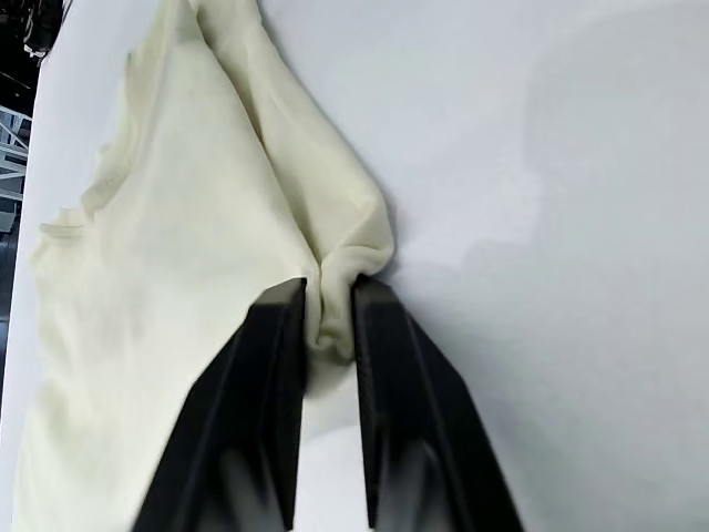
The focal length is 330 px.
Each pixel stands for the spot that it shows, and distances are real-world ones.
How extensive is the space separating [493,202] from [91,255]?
10.90 inches

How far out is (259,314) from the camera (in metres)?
0.07

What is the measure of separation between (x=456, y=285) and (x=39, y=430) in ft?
1.20

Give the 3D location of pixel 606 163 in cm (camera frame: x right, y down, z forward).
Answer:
(5.1, -2.3, 6.8)

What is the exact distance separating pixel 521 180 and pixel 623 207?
20 millimetres

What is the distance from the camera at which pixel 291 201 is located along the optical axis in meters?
0.11

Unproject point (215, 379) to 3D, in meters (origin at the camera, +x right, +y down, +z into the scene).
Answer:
(-0.026, 0.019, 0.064)

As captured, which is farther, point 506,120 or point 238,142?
point 238,142

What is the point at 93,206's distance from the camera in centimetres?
24.5

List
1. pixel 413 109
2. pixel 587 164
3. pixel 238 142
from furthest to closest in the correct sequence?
pixel 238 142 > pixel 413 109 > pixel 587 164

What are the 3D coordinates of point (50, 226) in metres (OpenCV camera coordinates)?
(-0.263, -0.046, 0.292)

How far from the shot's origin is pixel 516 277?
75mm

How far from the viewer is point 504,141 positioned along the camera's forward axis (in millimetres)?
79

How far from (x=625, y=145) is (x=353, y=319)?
0.215 ft

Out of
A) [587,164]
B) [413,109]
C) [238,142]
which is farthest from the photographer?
[238,142]

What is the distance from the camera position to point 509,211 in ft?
0.25

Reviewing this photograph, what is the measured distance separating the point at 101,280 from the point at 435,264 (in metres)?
0.24

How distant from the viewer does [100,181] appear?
23.7 centimetres

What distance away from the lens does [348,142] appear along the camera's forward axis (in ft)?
0.34

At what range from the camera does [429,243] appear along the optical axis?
0.09m

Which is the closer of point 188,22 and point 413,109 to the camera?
point 413,109

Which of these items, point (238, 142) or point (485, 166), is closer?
point (485, 166)
